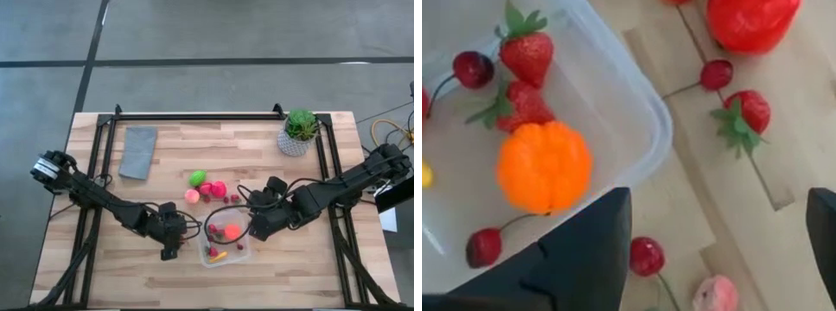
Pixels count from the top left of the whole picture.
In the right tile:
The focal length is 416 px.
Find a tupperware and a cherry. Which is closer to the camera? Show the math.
Tupperware: at (569, 60), depth ≈ 28.0 cm
Cherry: at (646, 254), depth ≈ 24.1 cm
Comparison: 24.1 < 28.0
Closer to the camera: cherry
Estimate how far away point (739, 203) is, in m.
0.275
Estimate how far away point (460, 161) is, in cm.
25.7
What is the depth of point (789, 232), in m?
0.275
